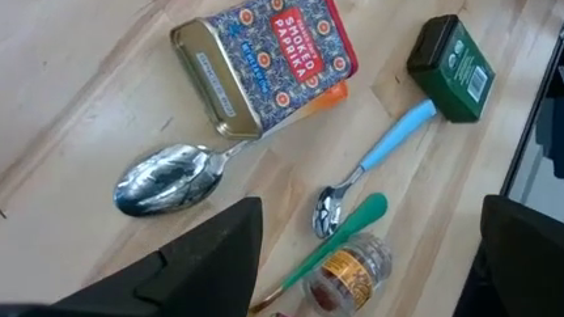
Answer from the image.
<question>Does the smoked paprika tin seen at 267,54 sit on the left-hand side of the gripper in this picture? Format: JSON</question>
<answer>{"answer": true}</answer>
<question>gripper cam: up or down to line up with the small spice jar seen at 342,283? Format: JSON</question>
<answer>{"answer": "down"}</answer>
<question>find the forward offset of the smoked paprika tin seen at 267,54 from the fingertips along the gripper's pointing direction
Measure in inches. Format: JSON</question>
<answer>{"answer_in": 4.7}</answer>
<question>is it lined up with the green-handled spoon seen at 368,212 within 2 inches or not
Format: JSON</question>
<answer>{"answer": false}</answer>
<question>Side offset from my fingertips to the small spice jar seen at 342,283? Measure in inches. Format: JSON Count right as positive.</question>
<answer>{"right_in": -0.3}</answer>
